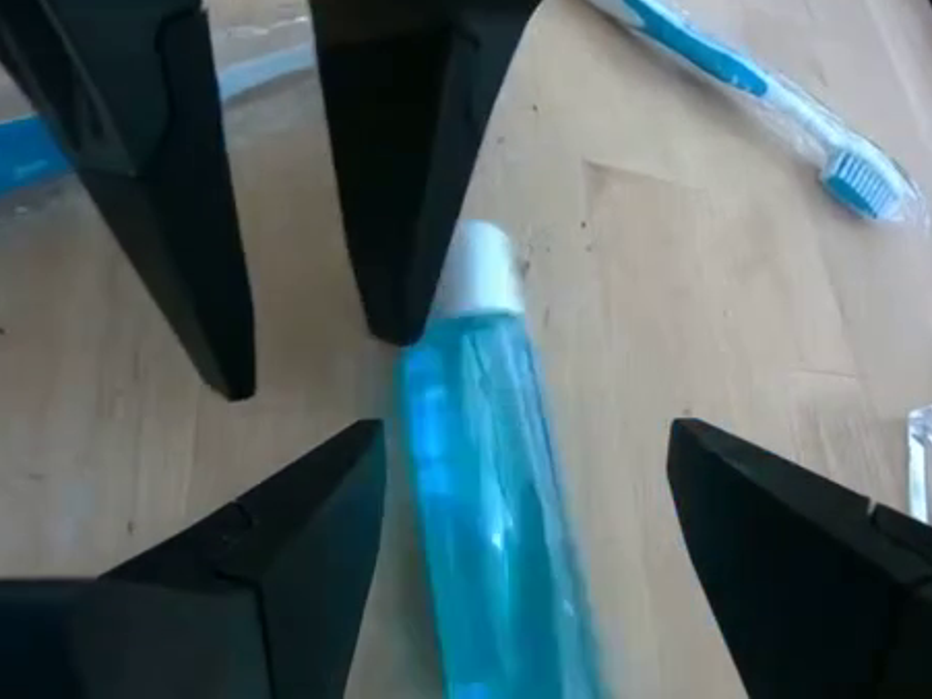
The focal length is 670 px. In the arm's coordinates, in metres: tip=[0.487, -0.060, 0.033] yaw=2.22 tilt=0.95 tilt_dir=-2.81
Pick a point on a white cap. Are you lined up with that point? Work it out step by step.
White cap: at (480, 288)
Where the gripper would land if lowered straight down: (502, 459)
Gap right in the picture ≈ -0.005 m
Gap up in the picture ≈ 0.031 m
Picture right, in the arm's axes = (cos(yaw), sin(yaw)) = (cos(2.22), sin(2.22)) = (-0.605, 0.797)
Picture up, in the arm's axes = (-sin(yaw), cos(yaw)) = (-0.797, -0.605)
Move = gap right × picture right + gap up × picture up = -0.005 × (-0.605, 0.797) + 0.031 × (-0.797, -0.605) = (-0.022, -0.023) m
Target = tip + move = (0.487, -0.060) + (-0.022, -0.023) = (0.465, -0.083) m
Length of the move = √((-0.022)² + (-0.023)²) = 0.032 m
Lined up (within 0.02 m)? 0.032 ≥ 0.02, so no
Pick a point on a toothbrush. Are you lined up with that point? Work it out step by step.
Toothbrush: at (864, 180)
Where the gripper would land if lowered straight down: (502, 459)
Gap right in the picture ≈ 0.147 m
Gap up in the picture ≈ 0.123 m
Picture right, in the arm's axes = (cos(yaw), sin(yaw)) = (cos(2.22), sin(2.22)) = (-0.605, 0.797)
Picture up, in the arm's axes = (-sin(yaw), cos(yaw)) = (-0.797, -0.605)
Move = gap right × picture right + gap up × picture up = 0.147 × (-0.605, 0.797) + 0.123 × (-0.797, -0.605) = (-0.187, 0.043) m
Target = tip + move = (0.487, -0.060) + (-0.187, 0.043) = (0.300, -0.017) m
Length of the move = √((-0.187)² + 0.043²) = 0.192 m
Lined up (within 0.02 m)? 0.192 ≥ 0.02, so no
